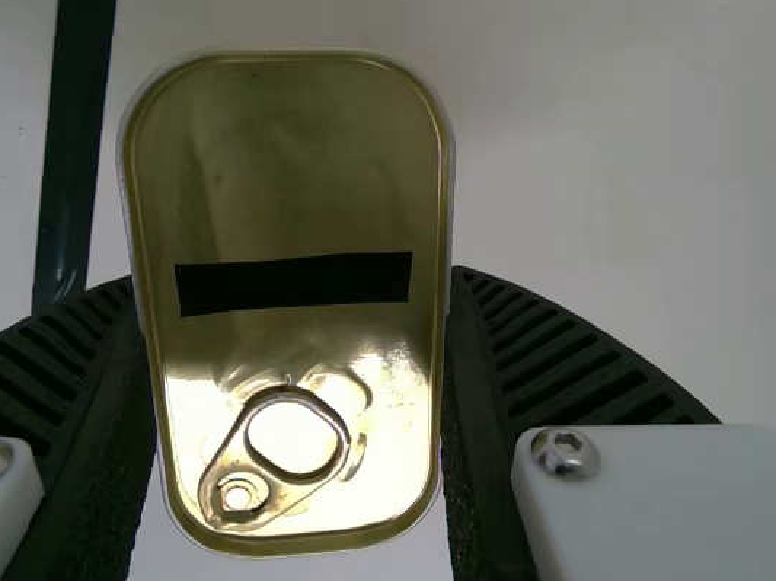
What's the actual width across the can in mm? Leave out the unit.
54
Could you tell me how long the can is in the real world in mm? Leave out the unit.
93
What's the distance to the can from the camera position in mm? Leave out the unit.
97
